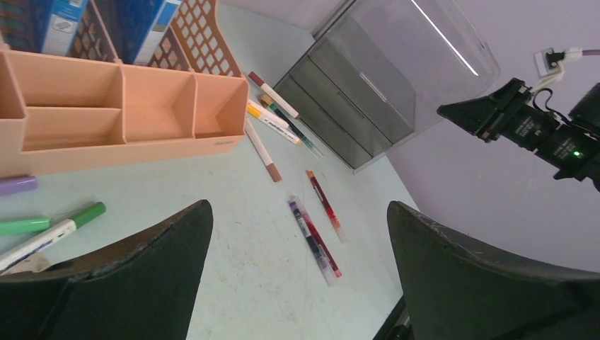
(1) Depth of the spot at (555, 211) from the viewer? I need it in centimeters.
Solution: about 68.0 centimeters
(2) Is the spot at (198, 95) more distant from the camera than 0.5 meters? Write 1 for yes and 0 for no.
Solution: 0
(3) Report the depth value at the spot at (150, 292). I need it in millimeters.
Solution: about 89 millimeters
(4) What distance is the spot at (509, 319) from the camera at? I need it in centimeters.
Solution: about 6.2 centimeters
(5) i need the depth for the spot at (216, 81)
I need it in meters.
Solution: about 0.384 meters
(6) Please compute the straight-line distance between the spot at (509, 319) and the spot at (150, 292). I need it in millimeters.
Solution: about 91 millimeters
